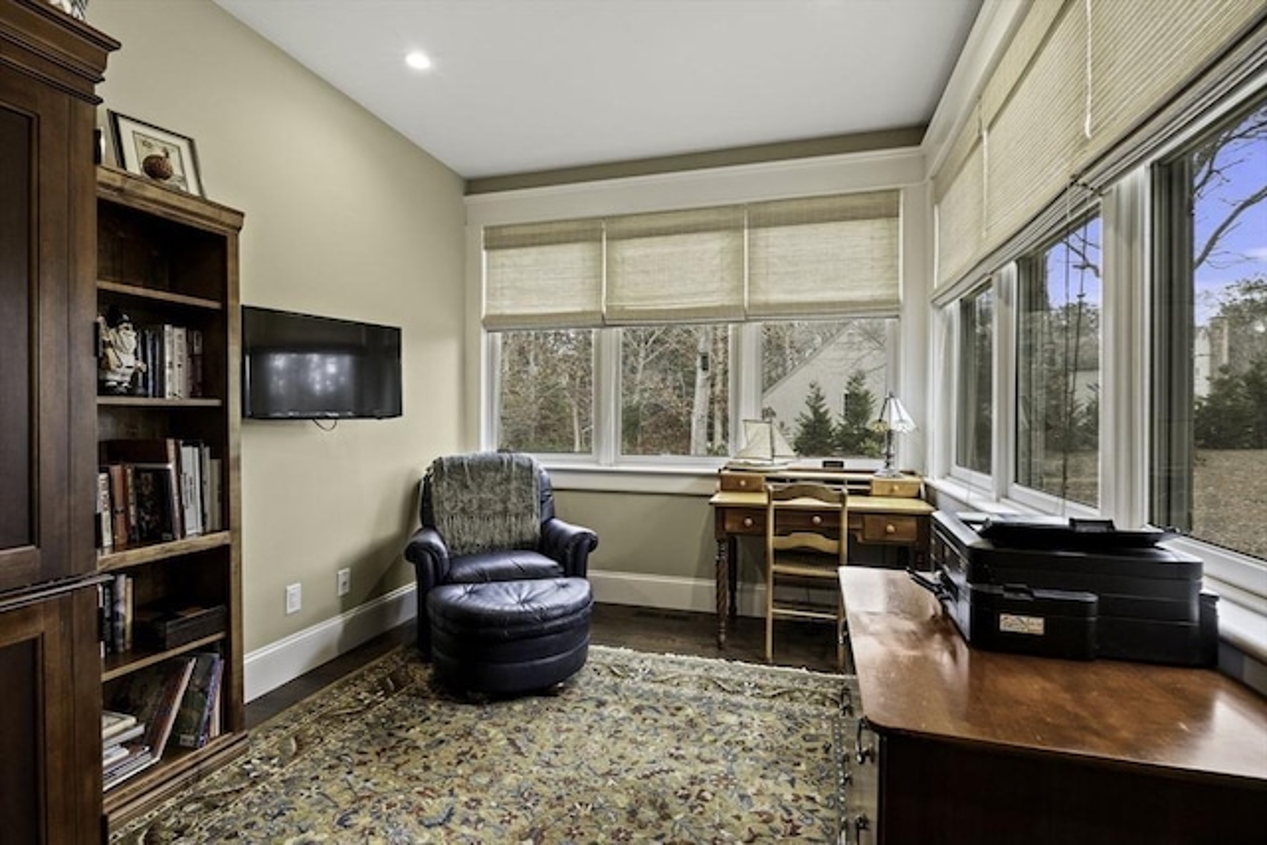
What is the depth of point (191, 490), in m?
2.10
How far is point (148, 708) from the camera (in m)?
2.03
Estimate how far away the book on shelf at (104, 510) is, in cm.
190.9
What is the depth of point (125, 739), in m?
1.92
